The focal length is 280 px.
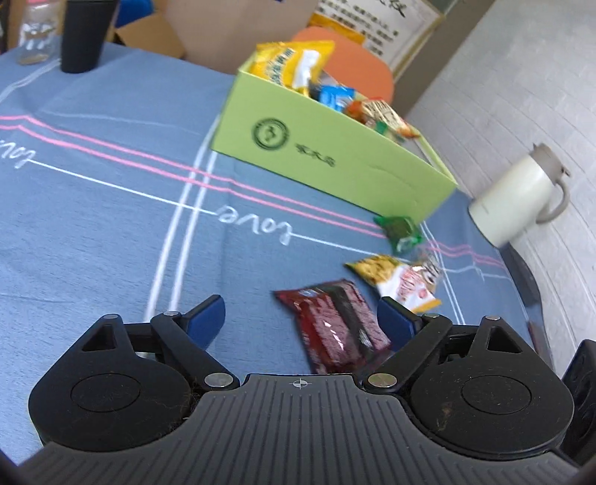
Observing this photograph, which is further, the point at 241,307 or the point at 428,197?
the point at 428,197

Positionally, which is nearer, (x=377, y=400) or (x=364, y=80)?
(x=377, y=400)

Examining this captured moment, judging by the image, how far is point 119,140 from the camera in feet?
0.692

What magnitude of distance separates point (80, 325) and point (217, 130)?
0.688 feet

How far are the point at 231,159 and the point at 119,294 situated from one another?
17.8 centimetres

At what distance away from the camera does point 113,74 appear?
10.64 inches

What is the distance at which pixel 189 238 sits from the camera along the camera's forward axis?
0.192m

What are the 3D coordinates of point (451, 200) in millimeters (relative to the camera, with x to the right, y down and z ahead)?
(328, -78, 554)

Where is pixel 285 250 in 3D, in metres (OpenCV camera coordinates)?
(-0.015, 0.012, 0.230)

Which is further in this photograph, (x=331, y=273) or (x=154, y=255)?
(x=331, y=273)

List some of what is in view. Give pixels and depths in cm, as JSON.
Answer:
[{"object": "light green cardboard box", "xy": [335, 161], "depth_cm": 27.8}, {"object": "blue cloth-covered worktop", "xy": [111, 209], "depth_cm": 16.9}, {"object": "dark red flat snack packet", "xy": [335, 328], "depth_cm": 17.3}]

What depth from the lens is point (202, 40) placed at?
0.621 metres

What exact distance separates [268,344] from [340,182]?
192 mm

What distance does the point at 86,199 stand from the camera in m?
0.161

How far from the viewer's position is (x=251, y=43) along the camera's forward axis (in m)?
0.666

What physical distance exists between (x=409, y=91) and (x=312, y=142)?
1.043 metres

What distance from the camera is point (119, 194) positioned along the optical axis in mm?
180

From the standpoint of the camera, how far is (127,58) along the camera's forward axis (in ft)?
1.021
